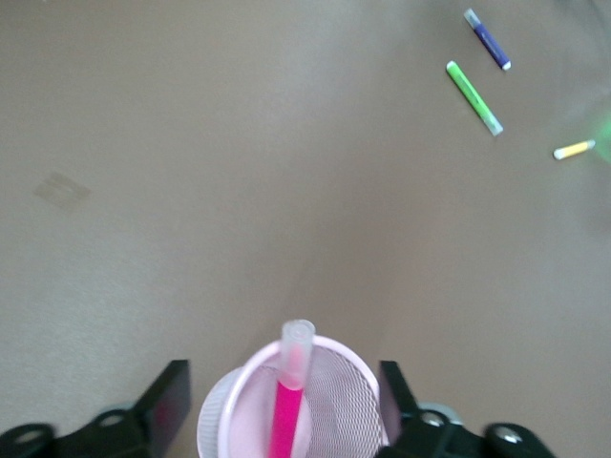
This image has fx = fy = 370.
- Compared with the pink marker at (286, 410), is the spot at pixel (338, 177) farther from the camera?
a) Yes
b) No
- a
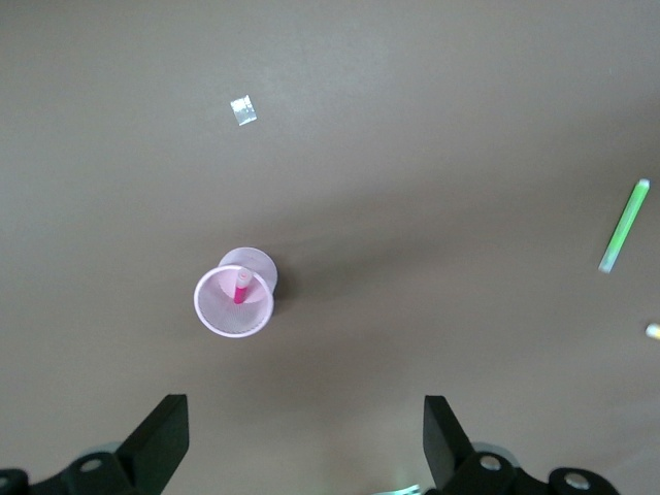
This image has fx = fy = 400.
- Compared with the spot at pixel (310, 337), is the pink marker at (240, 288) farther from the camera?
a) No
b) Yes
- a
